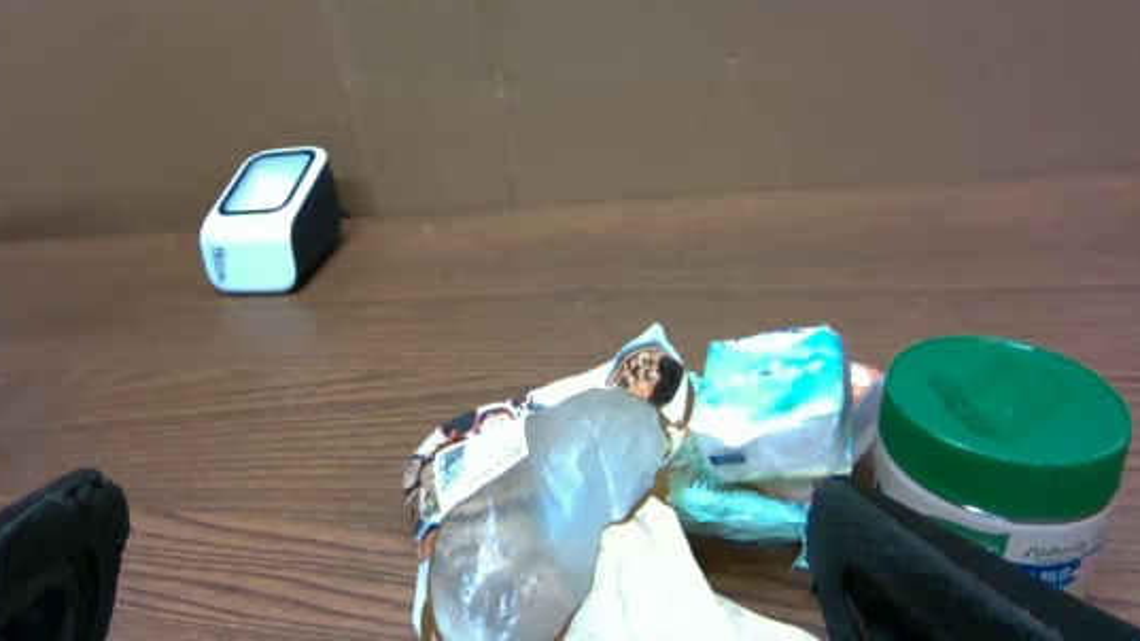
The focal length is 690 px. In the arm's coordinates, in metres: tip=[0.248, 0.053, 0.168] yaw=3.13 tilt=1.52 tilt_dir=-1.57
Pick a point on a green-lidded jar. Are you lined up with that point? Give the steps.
Green-lidded jar: at (1003, 421)
Going straight down, the gripper lands: below the picture
Gap right in the picture ≈ 0.148 m
Gap up in the picture ≈ 0.099 m
Picture right, in the arm's axes = (cos(yaw), sin(yaw)) = (cos(3.13), sin(3.13)) = (-1.000, 0.012)
Picture up, in the arm's axes = (-sin(yaw), cos(yaw)) = (-0.012, -1.000)
Move = gap right × picture right + gap up × picture up = 0.148 × (-1.000, 0.012) + 0.099 × (-0.012, -1.000) = (-0.149, -0.097) m
Goal = tip + move = (0.248, 0.053) + (-0.149, -0.097) = (0.099, -0.044) m
Distance to move = √((-0.149)² + (-0.097)²) = 0.178 m
Lined up (within 0.02 m)? 0.178 ≥ 0.02, so no
